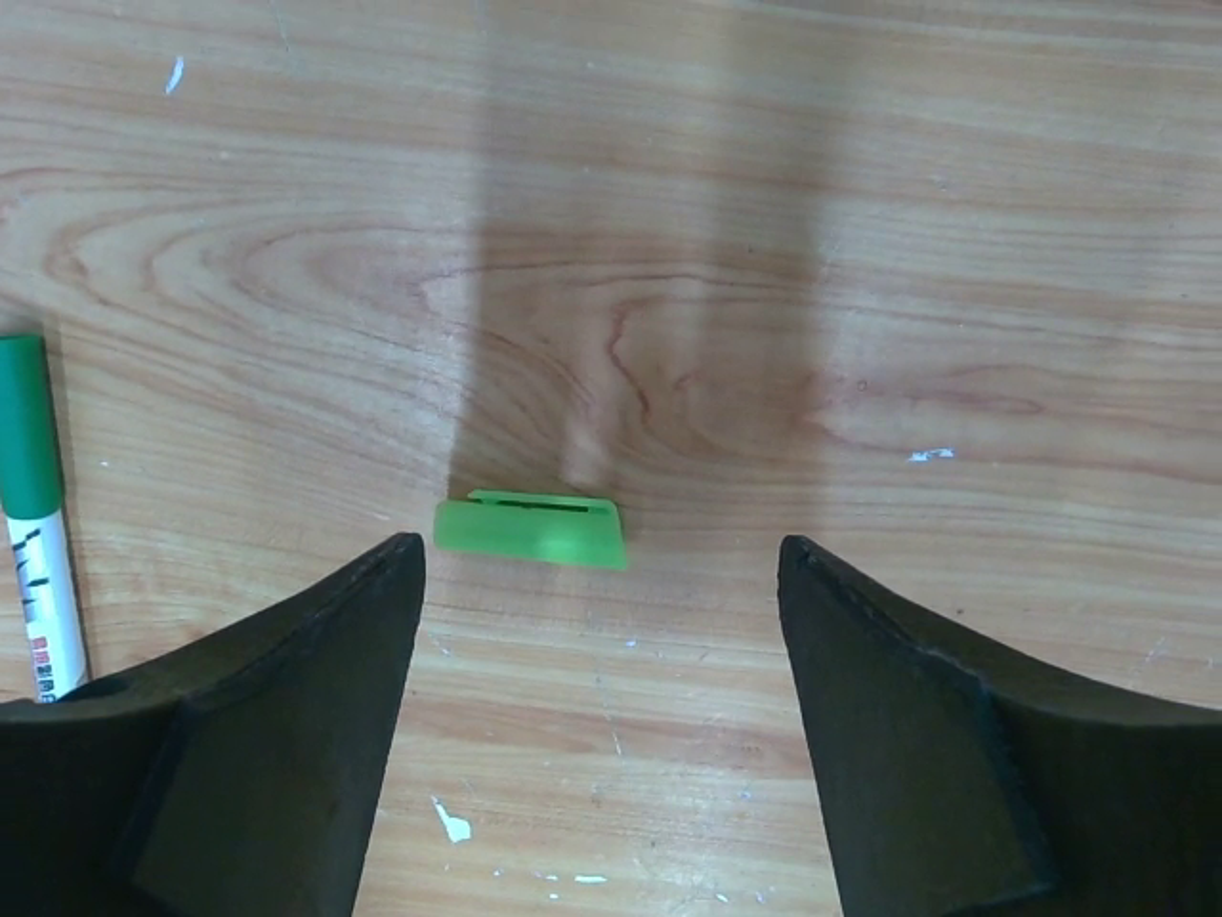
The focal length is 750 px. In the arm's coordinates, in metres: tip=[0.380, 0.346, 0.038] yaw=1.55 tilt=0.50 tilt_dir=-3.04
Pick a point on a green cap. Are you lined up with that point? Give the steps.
Green cap: pixel (31, 486)
Spot straight below the gripper: (578, 529)
Offset right in the image ≈ -0.121 m
Offset up in the image ≈ 0.006 m
Image right, in the arm's axes = (cos(yaw), sin(yaw)) = (cos(1.55), sin(1.55)) = (0.021, 1.000)
Image up, in the arm's axes = (-sin(yaw), cos(yaw)) = (-1.000, 0.021)
Move = offset right × image right + offset up × image up = -0.121 × (0.021, 1.000) + 0.006 × (-1.000, 0.021) = (-0.009, -0.121) m
Target = tip + move = (0.380, 0.346) + (-0.009, -0.121) = (0.371, 0.225) m
Distance to move = √((-0.009)² + (-0.121)²) = 0.121 m
Lined up (within 0.02 m)? 0.121 ≥ 0.02, so no
